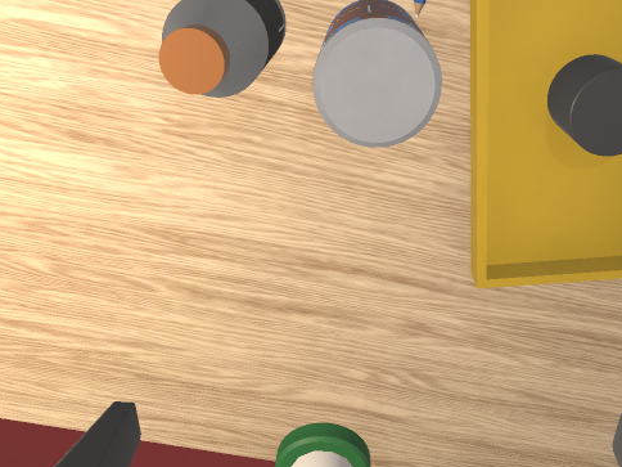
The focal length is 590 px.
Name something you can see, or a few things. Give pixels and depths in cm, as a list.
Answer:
- bottle (221,39): 27.9 cm
- tray (531,160): 42.6 cm
- cylinder (604,104): 35.5 cm
- can (375,75): 29.2 cm

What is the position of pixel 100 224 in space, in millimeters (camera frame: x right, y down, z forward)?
(-164, -7, 481)

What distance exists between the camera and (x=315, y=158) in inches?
17.42

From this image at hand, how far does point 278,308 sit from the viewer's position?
1.654 ft

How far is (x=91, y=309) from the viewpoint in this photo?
0.518 metres

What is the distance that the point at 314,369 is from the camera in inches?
20.89

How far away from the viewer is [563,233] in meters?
0.450

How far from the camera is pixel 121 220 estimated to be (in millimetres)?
478

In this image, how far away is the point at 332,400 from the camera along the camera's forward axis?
54.5cm

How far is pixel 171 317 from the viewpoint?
51.6 cm

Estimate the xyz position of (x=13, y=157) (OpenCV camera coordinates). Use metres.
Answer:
(-0.221, -0.057, 0.461)
